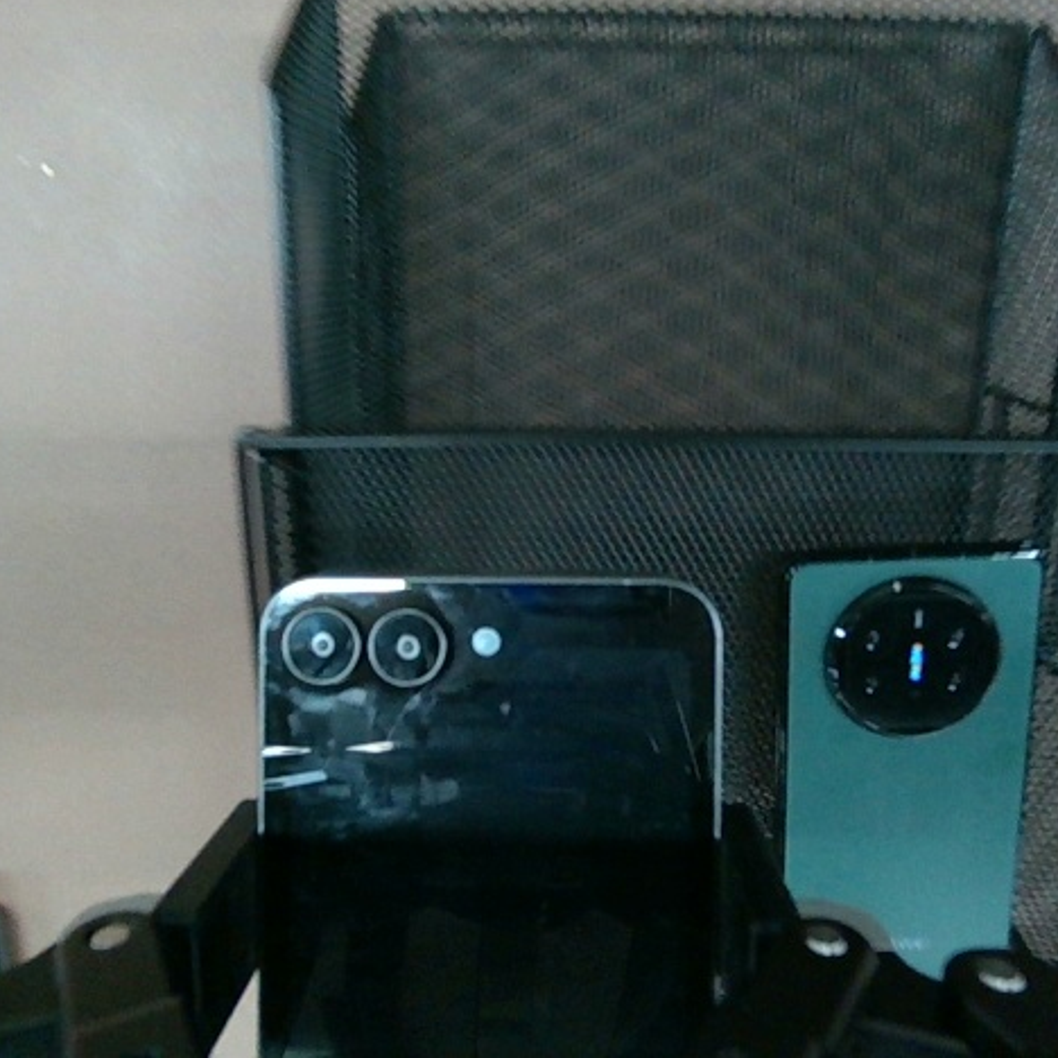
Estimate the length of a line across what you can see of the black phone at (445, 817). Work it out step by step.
Physical size: about 7.1 cm
Opposite edges: (261, 817), (717, 817)
Size in the image = 717 - 261 = 456 px
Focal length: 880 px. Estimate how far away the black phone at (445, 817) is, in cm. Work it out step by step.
Distance = focal length * physical size / size in the image = 880 * 7.1 / 456 = 13.7 cm
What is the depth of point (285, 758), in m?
0.14
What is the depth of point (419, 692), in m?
0.14
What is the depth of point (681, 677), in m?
0.14
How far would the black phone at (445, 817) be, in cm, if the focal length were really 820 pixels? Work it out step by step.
Distance = focal length * physical size / size in the image = 820 * 7.1 / 456 = 12.8 cm
